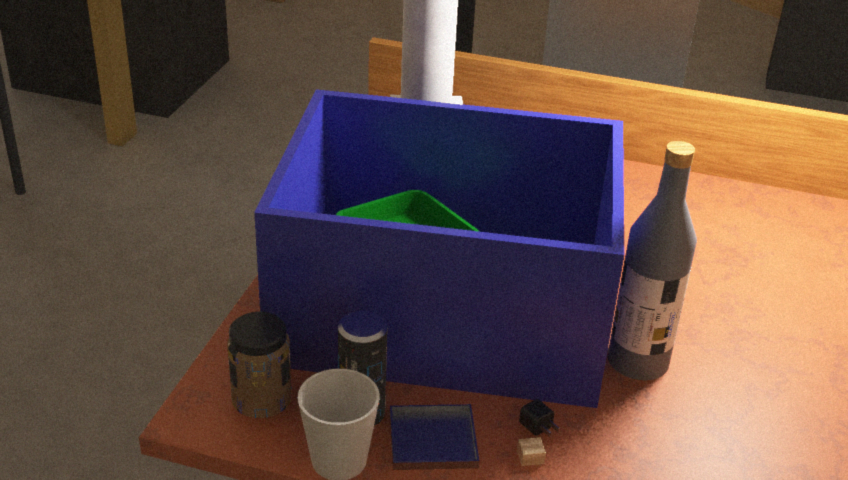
The difference in camera distance, the spot at (489, 196) minus the block at pixel (531, 451), is 0.28 m.
The difference in camera distance, the spot at (220, 117) minus the cup at pixel (338, 405), is 2.21 m.
The difference in camera distance, the spot at (514, 229) minus the tray at pixel (433, 437), is 0.28 m.
